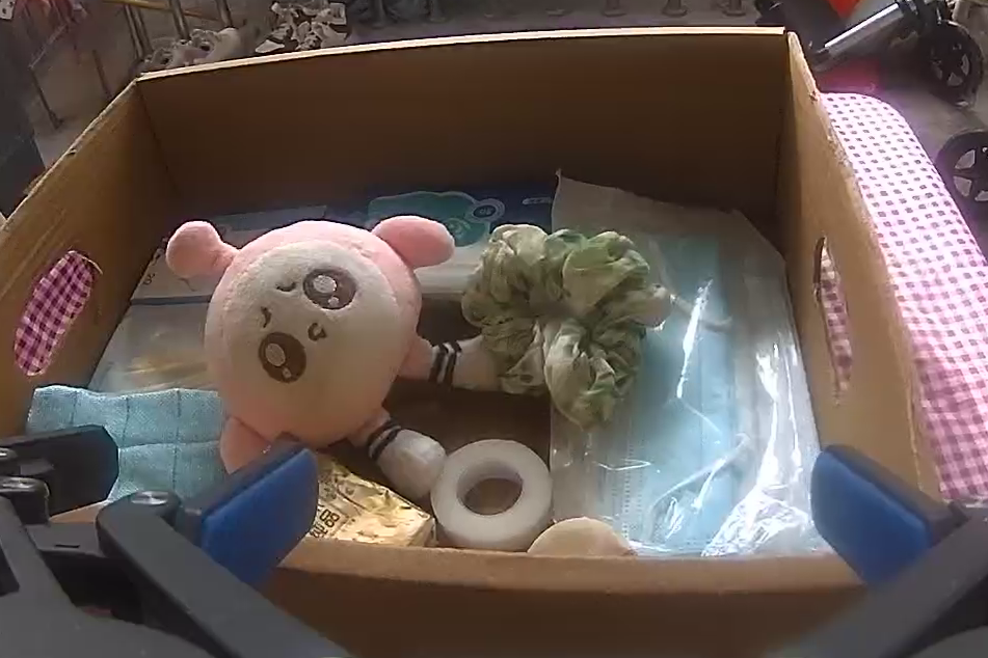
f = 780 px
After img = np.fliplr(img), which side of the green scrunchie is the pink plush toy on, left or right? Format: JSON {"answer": "right"}
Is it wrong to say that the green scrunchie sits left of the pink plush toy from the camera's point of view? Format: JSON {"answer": "yes"}
